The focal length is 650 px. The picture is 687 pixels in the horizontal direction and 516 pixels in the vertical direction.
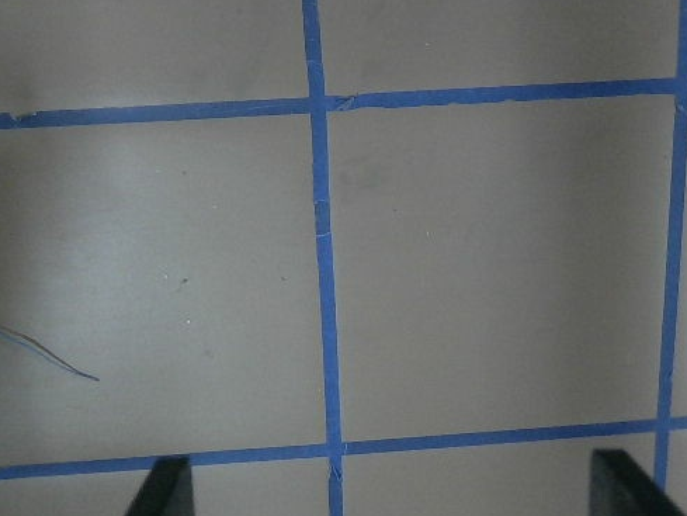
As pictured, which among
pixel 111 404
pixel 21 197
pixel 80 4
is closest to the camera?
pixel 80 4

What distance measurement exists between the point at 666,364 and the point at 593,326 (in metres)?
0.06

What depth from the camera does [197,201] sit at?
42.0 centimetres

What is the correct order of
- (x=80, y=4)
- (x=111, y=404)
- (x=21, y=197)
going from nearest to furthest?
(x=80, y=4) → (x=21, y=197) → (x=111, y=404)

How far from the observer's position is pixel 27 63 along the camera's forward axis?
393 millimetres

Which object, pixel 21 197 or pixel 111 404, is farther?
pixel 111 404

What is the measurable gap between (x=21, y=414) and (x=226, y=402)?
0.14 m

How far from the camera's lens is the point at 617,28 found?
0.41 metres

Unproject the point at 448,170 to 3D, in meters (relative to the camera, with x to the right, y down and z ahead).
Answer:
(0.069, -0.057, 0.424)

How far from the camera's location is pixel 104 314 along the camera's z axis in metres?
0.43

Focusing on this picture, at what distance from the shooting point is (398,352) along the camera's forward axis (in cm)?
45.3

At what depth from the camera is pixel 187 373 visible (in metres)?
0.45

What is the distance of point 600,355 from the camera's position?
0.46 metres

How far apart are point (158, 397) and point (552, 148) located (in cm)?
31.5

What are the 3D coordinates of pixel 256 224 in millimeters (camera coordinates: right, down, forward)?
(-57, -22, 426)

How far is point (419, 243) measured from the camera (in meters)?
0.43

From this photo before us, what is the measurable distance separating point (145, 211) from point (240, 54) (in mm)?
118

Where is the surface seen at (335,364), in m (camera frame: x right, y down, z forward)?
(-0.006, 0.074, 0.453)

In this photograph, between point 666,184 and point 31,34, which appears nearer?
point 31,34

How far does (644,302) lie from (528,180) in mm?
123

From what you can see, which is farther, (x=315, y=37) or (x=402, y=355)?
(x=402, y=355)

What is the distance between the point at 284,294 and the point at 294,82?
14.0 centimetres

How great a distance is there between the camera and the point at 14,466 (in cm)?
45.7
